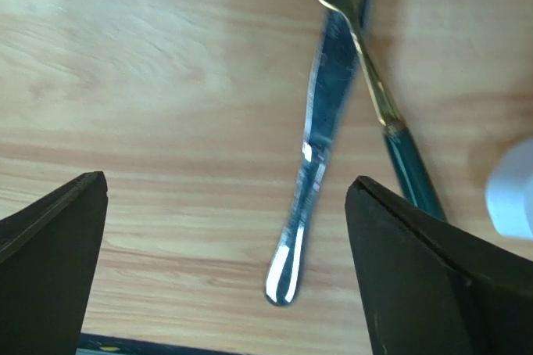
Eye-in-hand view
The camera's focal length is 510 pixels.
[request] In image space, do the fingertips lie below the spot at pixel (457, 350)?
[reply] no
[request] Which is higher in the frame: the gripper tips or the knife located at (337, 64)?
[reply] the knife located at (337, 64)
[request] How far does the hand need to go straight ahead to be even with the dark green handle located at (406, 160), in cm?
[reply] 4.0 centimeters
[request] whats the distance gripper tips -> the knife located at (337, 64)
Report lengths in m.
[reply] 0.080 meters
